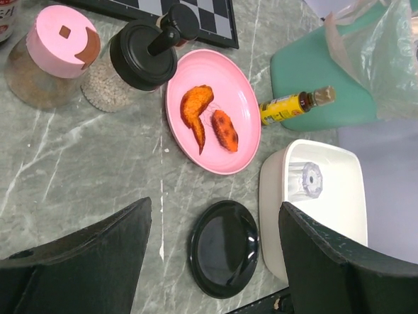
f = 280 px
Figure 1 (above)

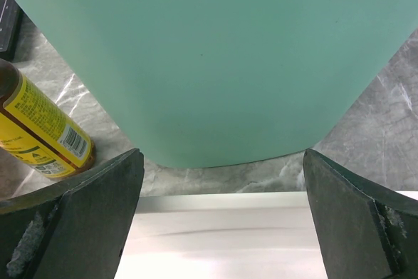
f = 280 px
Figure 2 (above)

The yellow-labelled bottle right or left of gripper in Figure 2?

left

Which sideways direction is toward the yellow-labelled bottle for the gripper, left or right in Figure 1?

right

